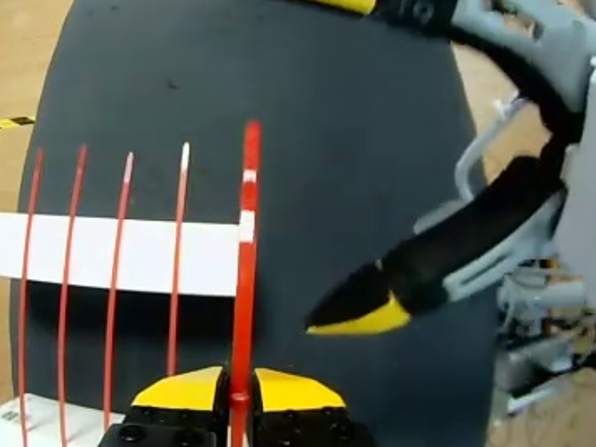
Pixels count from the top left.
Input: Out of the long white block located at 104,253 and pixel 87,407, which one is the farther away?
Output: Pixel 87,407.
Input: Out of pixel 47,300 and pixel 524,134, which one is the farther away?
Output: Pixel 524,134.
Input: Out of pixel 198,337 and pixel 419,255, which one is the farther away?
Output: Pixel 198,337.
